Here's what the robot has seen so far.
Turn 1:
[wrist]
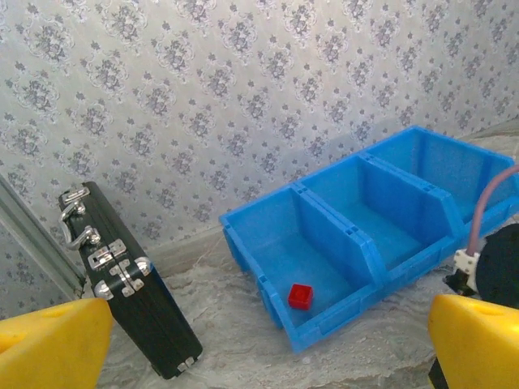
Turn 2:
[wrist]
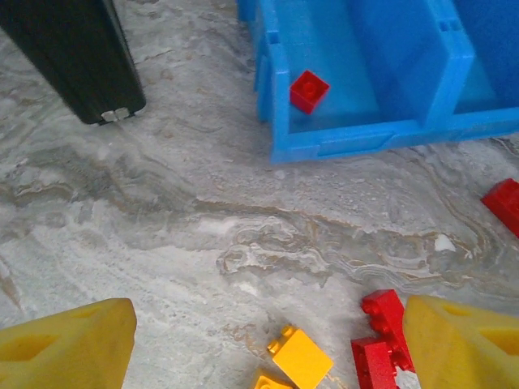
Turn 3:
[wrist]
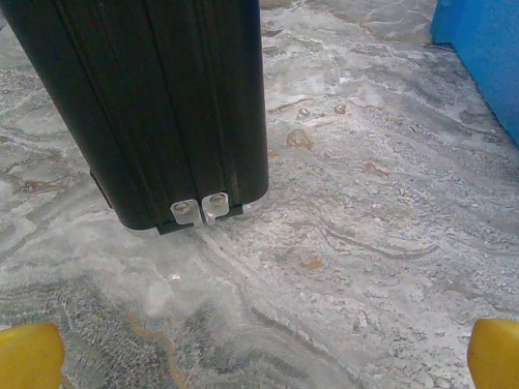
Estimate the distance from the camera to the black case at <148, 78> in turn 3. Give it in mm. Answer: Maybe 112 millimeters.
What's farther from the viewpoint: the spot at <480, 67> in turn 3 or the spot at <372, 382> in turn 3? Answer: The spot at <480, 67> in turn 3 is deeper.
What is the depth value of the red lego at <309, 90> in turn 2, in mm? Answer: Its depth is about 334 millimeters.
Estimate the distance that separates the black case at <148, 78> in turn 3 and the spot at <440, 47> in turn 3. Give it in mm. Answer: 224 millimeters or so.
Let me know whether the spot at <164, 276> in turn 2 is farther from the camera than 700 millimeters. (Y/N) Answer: N
